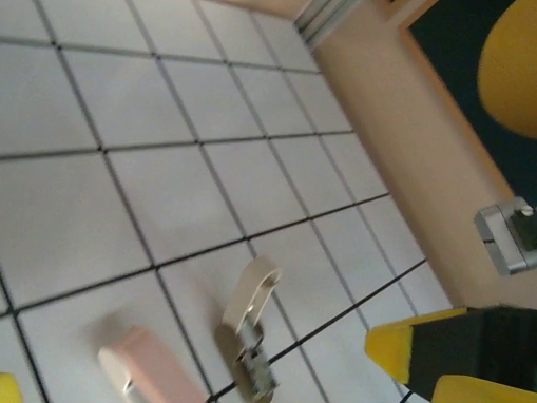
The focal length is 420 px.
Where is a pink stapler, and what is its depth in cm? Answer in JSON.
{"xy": [153, 383], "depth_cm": 22.8}
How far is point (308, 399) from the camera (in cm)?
33.5
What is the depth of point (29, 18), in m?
0.33
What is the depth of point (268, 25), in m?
0.57
